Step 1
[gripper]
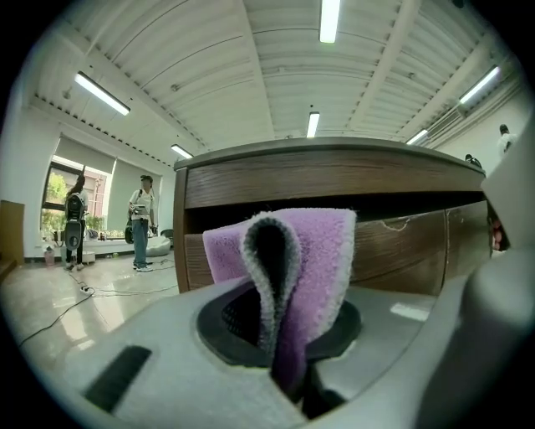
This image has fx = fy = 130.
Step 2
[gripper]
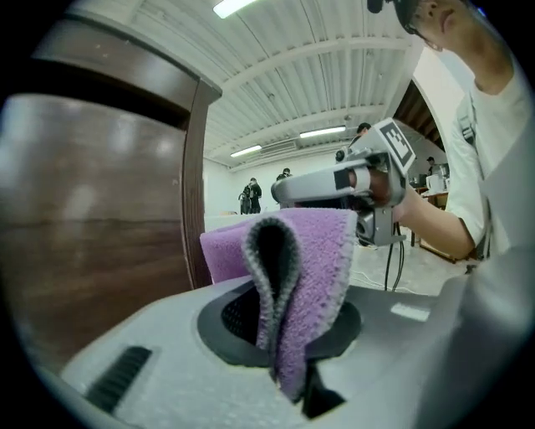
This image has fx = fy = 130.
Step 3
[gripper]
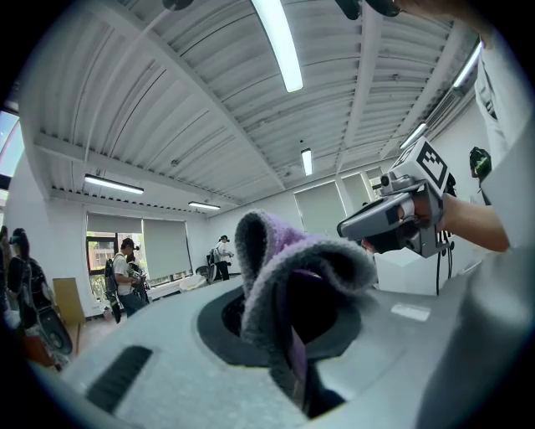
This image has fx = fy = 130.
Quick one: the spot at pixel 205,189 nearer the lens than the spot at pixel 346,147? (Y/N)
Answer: N
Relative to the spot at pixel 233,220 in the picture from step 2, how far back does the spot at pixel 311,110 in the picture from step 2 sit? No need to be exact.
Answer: 1.2 m
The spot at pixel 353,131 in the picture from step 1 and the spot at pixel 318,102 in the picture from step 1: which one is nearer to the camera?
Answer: the spot at pixel 318,102 in the picture from step 1
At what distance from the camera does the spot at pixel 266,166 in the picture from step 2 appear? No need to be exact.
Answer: 4.9 m
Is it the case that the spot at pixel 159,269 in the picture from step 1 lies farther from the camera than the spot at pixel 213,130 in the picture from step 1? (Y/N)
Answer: N
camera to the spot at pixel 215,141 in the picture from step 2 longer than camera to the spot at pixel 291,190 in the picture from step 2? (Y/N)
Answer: Y
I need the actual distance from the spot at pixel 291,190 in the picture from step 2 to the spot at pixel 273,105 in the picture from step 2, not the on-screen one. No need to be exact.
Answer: 3.3 m
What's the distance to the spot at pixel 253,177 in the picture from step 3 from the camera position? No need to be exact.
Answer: 3.5 m
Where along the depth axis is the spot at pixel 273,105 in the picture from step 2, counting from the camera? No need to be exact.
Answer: 2.4 m
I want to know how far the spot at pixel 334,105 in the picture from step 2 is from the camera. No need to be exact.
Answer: 2.3 m
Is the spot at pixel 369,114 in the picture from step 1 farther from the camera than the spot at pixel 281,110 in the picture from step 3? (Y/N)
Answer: Y
